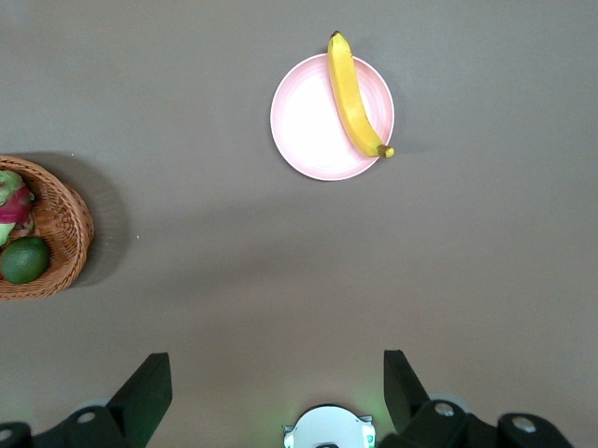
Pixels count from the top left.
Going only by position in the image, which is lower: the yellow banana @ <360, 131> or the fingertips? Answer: the fingertips
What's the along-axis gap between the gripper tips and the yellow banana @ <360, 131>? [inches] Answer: 16.0
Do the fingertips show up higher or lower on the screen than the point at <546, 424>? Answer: higher
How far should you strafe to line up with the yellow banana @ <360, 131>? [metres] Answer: right 0.104
